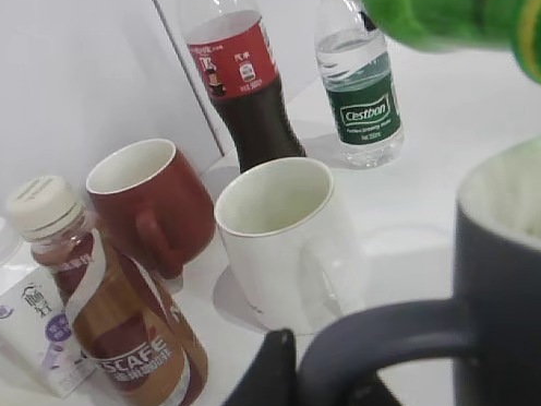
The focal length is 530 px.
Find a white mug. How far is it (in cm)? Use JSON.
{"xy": [285, 239], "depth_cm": 31.7}
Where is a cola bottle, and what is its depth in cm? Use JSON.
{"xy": [241, 82], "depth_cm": 41.4}
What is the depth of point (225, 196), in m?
0.361
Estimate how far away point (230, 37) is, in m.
0.398
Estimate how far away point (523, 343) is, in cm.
8.4
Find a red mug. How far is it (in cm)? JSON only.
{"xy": [148, 203], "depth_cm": 41.5}
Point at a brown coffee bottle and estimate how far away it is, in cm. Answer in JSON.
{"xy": [117, 310], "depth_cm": 29.1}
